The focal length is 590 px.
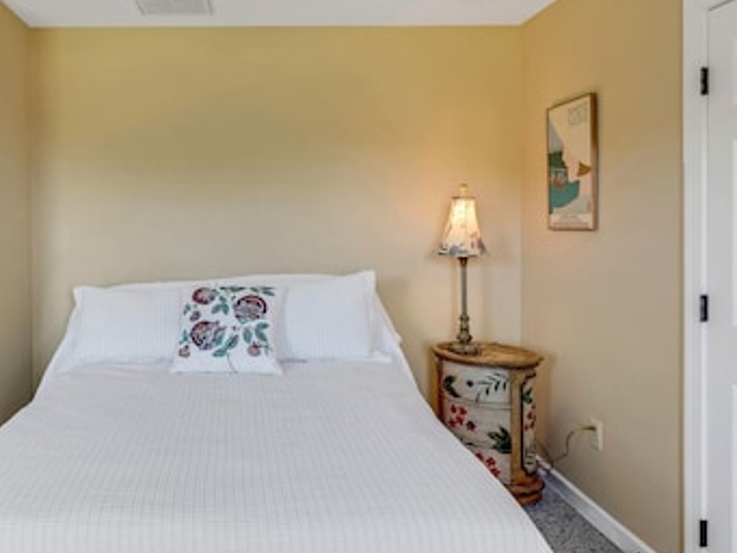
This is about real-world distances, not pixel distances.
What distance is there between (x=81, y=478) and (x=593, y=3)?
273 centimetres

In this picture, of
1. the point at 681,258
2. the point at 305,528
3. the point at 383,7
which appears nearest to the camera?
the point at 305,528

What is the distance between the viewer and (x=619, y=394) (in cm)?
273

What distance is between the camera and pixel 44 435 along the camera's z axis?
167cm

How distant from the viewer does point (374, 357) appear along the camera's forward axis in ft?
9.05

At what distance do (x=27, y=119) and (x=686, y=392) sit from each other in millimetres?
3141

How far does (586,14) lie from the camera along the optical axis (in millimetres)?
2790

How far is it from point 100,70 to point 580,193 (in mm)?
2468

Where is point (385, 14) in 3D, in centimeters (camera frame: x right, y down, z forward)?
(7, -135, 300)

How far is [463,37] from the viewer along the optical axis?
130 inches

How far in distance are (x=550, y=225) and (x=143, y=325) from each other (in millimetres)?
2026

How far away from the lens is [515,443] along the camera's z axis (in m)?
2.96

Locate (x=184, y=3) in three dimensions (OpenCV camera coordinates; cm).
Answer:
(-79, -118, 234)

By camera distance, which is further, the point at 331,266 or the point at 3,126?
the point at 331,266

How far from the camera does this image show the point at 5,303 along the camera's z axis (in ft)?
8.48

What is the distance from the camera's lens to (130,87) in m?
2.94

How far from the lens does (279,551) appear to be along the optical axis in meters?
1.33

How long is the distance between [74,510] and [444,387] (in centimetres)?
204

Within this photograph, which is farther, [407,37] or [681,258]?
[407,37]

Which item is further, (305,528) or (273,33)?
(273,33)

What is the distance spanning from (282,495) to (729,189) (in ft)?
5.55

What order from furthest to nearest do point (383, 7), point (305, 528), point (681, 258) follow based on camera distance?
point (383, 7) > point (681, 258) > point (305, 528)

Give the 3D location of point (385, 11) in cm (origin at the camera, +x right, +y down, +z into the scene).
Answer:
(7, -135, 297)
